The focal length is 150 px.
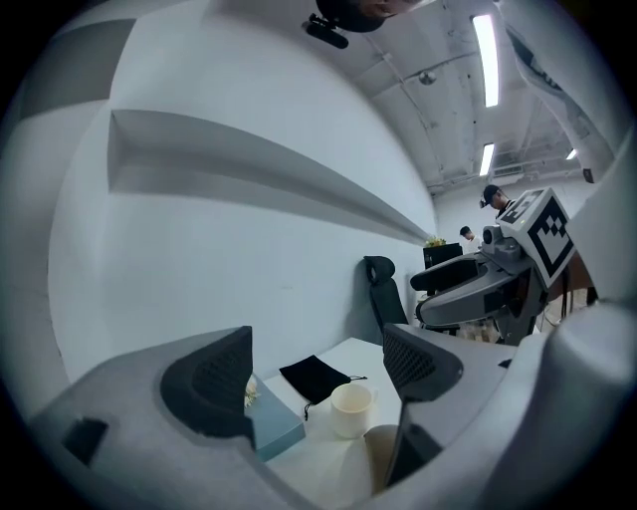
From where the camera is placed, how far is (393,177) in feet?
3.705

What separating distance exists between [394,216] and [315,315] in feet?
3.464

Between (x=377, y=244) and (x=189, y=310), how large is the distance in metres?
1.136

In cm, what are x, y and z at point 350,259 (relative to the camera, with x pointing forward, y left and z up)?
(83.4, -17.5, -4.1)

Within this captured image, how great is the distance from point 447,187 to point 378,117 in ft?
12.034

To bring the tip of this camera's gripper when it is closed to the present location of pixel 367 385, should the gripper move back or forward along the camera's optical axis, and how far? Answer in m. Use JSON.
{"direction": "forward", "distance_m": 0.231}

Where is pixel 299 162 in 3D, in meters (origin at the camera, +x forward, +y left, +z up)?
(0.489, 0.074, 0.320)

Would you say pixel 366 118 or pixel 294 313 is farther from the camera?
pixel 366 118

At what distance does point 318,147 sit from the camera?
50.6cm

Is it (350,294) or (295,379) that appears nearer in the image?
(295,379)

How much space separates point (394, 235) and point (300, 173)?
1175 millimetres

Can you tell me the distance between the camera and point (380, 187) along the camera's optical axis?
865 millimetres

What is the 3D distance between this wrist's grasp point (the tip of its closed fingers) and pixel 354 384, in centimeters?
28.7

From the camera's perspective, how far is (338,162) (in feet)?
1.905

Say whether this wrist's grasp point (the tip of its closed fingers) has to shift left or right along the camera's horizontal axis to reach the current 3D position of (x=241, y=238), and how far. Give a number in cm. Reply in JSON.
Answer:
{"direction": "left", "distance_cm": 25.8}

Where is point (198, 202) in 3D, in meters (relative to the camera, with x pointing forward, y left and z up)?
(0.360, 0.358, 0.146)

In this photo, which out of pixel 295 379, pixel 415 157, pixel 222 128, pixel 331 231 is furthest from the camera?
pixel 415 157

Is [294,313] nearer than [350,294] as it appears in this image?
Yes

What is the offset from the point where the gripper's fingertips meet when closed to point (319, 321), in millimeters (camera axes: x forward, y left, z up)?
(510, 7, -249)

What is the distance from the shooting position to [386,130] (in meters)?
1.409

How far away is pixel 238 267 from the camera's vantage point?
16.89 inches

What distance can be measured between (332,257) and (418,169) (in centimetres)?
356.9

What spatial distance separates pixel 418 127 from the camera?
1743mm

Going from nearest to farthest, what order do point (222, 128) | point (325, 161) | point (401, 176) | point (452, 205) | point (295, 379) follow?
1. point (222, 128)
2. point (295, 379)
3. point (325, 161)
4. point (401, 176)
5. point (452, 205)

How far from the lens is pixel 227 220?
41.9 cm

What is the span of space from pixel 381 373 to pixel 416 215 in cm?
170.5

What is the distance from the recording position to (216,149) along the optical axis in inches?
13.96
